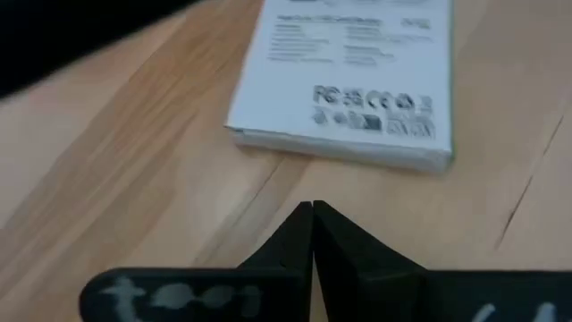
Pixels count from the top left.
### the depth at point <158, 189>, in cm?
13.1

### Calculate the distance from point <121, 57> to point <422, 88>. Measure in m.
0.160

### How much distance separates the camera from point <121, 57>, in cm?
16.4

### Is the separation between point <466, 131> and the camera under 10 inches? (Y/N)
Y

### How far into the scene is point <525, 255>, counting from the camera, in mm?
107

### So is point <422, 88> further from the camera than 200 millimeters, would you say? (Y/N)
N

